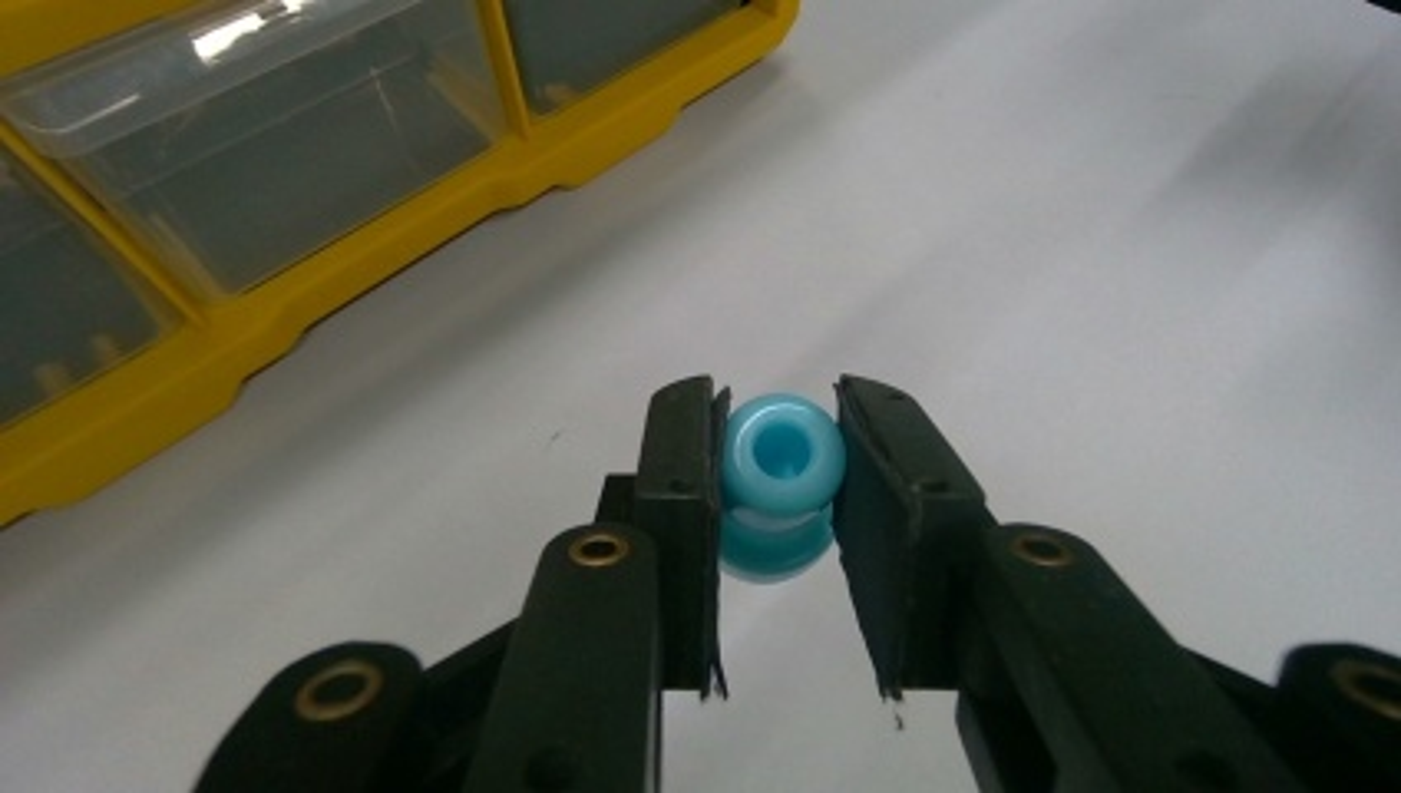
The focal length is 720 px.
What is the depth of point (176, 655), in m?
0.193
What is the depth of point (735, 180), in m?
0.284
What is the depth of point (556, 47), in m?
0.245
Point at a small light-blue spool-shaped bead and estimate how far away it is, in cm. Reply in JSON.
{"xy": [781, 484], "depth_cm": 9.1}
